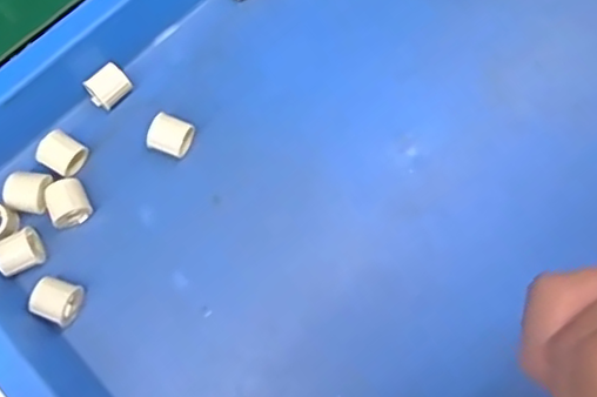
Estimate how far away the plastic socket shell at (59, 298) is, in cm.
34.5
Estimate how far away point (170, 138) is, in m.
0.363
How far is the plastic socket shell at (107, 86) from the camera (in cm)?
38.3
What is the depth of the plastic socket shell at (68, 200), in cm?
36.2
